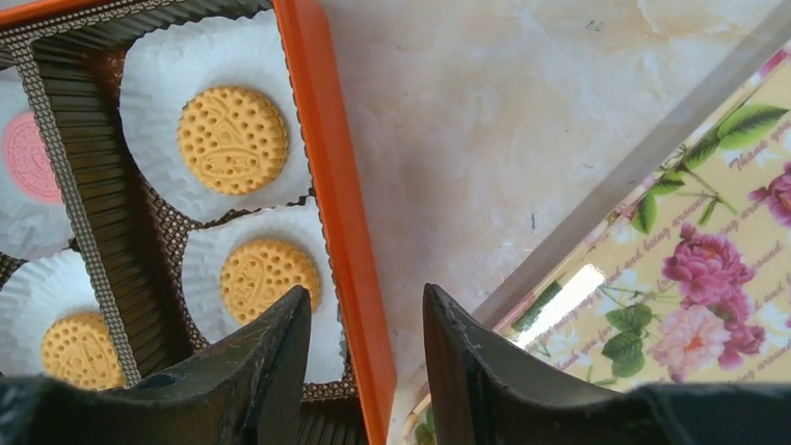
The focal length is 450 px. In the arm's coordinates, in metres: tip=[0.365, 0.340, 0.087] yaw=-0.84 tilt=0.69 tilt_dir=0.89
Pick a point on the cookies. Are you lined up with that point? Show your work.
Cookies: pixel (233, 139)
Spot straight below the gripper: (386, 250)
Offset right in the image: about -0.066 m
Offset up in the image: about 0.050 m
Image right, in the arm's axes = (cos(yaw), sin(yaw)) = (cos(-0.84), sin(-0.84)) = (0.667, -0.745)
Image up, in the arm's axes = (-sin(yaw), cos(yaw)) = (0.745, 0.667)
Move = offset right * image right + offset up * image up = -0.066 * (0.667, -0.745) + 0.050 * (0.745, 0.667) = (-0.007, 0.083) m
Goal = tip + move = (0.365, 0.340) + (-0.007, 0.083) = (0.358, 0.423) m
Distance to move = sqrt((-0.007)^2 + 0.083^2) = 0.083 m
Lined up (within 0.02 m)? 0.083 >= 0.02, so no
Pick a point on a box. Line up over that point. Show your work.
Box: pixel (338, 240)
Spot straight below the gripper: (386, 250)
Offset right in the image: about -0.012 m
Offset up in the image: about 0.015 m
Image right, in the arm's axes = (cos(yaw), sin(yaw)) = (cos(-0.84), sin(-0.84)) = (0.667, -0.745)
Image up, in the arm's axes = (-sin(yaw), cos(yaw)) = (0.745, 0.667)
Move = offset right * image right + offset up * image up = -0.012 * (0.667, -0.745) + 0.015 * (0.745, 0.667) = (0.003, 0.019) m
Goal = tip + move = (0.365, 0.340) + (0.003, 0.019) = (0.368, 0.359) m
Distance to move = sqrt(0.003^2 + 0.019^2) = 0.019 m
Lined up before moving (within 0.02 m)? 0.019 < 0.02, so yes
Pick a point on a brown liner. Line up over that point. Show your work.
Brown liner: pixel (94, 261)
Spot straight below the gripper: (386, 250)
Offset right in the image: about -0.120 m
Offset up in the image: about -0.001 m
Image right, in the arm's axes = (cos(yaw), sin(yaw)) = (cos(-0.84), sin(-0.84)) = (0.667, -0.745)
Image up, in the arm's axes = (-sin(yaw), cos(yaw)) = (0.745, 0.667)
Move = offset right * image right + offset up * image up = -0.120 * (0.667, -0.745) + (-0.001) * (0.745, 0.667) = (-0.081, 0.089) m
Goal = tip + move = (0.365, 0.340) + (-0.081, 0.089) = (0.284, 0.429) m
Distance to move = sqrt((-0.081)^2 + 0.089^2) = 0.120 m
Lined up before moving (within 0.02 m)? 0.120 >= 0.02, so no
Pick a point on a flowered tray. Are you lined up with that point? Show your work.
Flowered tray: pixel (707, 292)
Spot straight below the gripper: (386, 250)
Offset right in the image: about 0.142 m
Offset up in the image: about -0.013 m
Image right, in the arm's axes = (cos(yaw), sin(yaw)) = (cos(-0.84), sin(-0.84)) = (0.667, -0.745)
Image up, in the arm's axes = (-sin(yaw), cos(yaw)) = (0.745, 0.667)
Move = offset right * image right + offset up * image up = 0.142 * (0.667, -0.745) + (-0.013) * (0.745, 0.667) = (0.085, -0.114) m
Goal = tip + move = (0.365, 0.340) + (0.085, -0.114) = (0.450, 0.226) m
Distance to move = sqrt(0.085^2 + (-0.114)^2) = 0.142 m
Lined up (within 0.02 m)? 0.142 >= 0.02, so no
